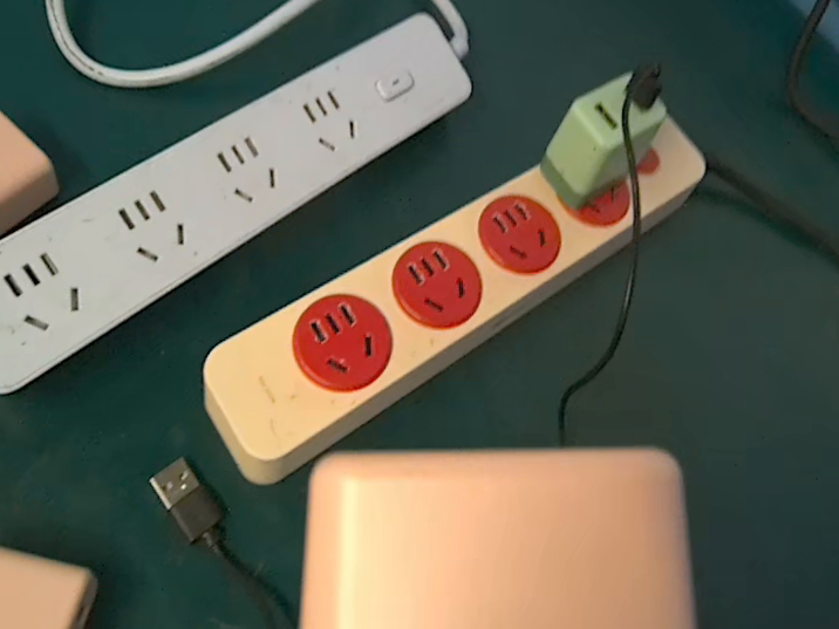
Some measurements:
Prompt: Any idea how wide the cream power strip seen at (315, 368) is, in inches? Digits only.
Response: 2.0

Prompt: checking depth order, the boxy green charger or the white power strip seen at (42, 291) nearer the camera?
Response: white power strip

Prompt: length the cream power strip seen at (315, 368) please
Answer in inches. Digits only.
Response: 6.7

Prompt: camera to the cream power strip seen at (315, 368) distance pls
Answer in inches. Digits only.
Response: 11.7

